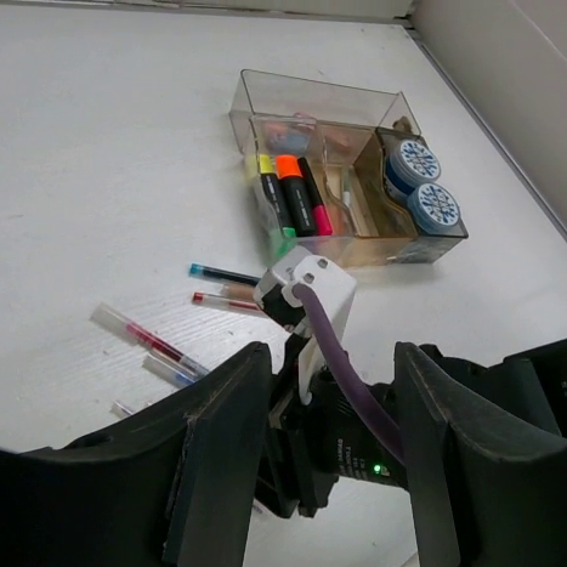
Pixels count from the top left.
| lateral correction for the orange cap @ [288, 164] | Left 0.06 m. |
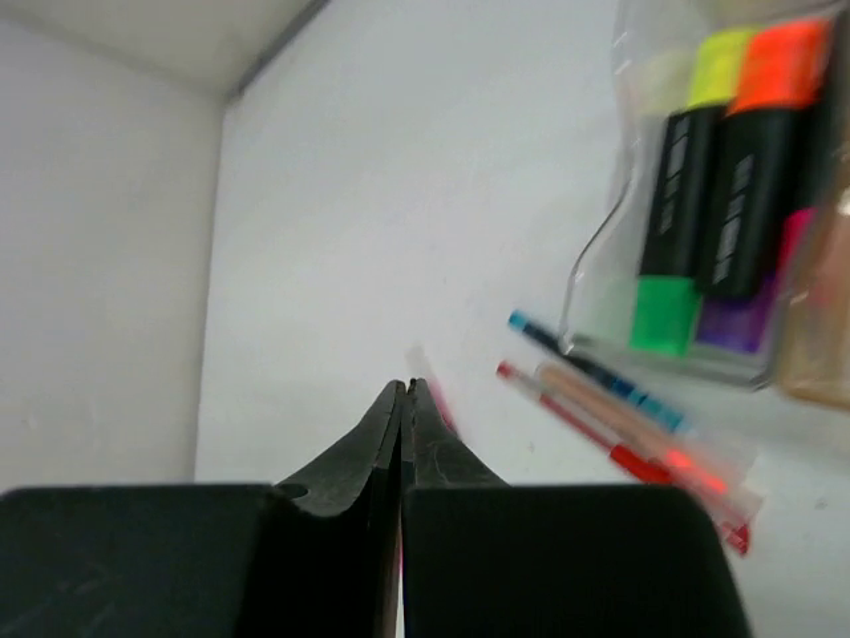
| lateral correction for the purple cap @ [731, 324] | Right 0.12 m. |
